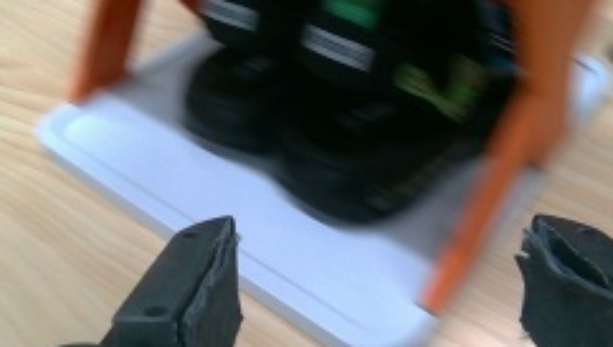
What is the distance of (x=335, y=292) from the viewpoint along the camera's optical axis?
221mm

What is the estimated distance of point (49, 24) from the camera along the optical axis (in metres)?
0.426

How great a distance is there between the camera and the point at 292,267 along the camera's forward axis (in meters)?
0.233

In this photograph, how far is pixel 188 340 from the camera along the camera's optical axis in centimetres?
7.0

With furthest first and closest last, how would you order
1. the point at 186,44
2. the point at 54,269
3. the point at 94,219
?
the point at 186,44 → the point at 94,219 → the point at 54,269

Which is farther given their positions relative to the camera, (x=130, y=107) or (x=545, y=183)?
(x=130, y=107)

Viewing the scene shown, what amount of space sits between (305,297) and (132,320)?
0.512 ft

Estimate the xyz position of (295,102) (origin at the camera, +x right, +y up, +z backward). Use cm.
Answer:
(-0.5, 3.5, -27.6)

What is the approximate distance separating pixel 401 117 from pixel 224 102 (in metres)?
0.089

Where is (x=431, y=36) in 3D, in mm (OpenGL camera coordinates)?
(55, 60, -244)

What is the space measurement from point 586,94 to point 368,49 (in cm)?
17.0

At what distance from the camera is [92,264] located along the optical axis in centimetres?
25.5

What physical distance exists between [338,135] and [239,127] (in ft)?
0.184

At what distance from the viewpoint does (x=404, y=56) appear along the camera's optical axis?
231 millimetres

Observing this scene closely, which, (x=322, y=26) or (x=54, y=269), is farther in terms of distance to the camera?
(x=54, y=269)

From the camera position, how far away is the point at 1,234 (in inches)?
10.64

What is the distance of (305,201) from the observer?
0.838ft

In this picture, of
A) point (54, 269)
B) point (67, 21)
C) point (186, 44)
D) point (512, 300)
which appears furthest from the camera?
point (67, 21)

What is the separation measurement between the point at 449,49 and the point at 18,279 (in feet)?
0.717

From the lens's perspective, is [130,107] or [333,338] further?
[130,107]

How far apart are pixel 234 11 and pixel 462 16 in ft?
0.341

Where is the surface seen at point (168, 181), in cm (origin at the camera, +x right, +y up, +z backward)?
(-6.8, -0.4, -28.0)

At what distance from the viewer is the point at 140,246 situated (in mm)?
261
